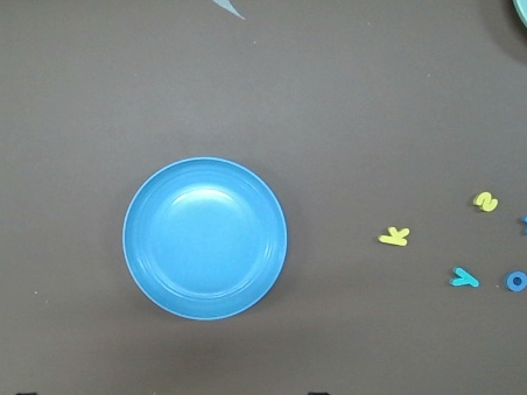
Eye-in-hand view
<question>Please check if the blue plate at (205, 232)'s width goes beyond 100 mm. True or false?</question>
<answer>true</answer>
